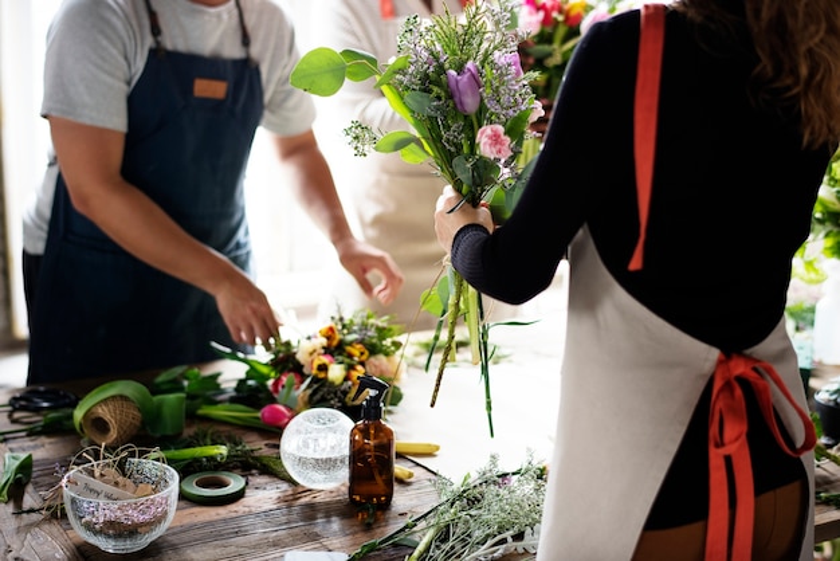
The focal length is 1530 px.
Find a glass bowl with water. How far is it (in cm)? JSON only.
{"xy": [317, 447], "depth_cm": 229.3}
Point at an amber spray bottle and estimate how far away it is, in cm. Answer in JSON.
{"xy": [372, 448], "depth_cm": 226.4}
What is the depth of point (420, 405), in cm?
270.1
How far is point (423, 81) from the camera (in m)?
2.165
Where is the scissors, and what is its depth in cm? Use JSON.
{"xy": [42, 399], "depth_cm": 257.8}
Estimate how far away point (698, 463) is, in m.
1.932
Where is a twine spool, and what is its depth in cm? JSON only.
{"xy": [112, 422], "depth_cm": 240.7}
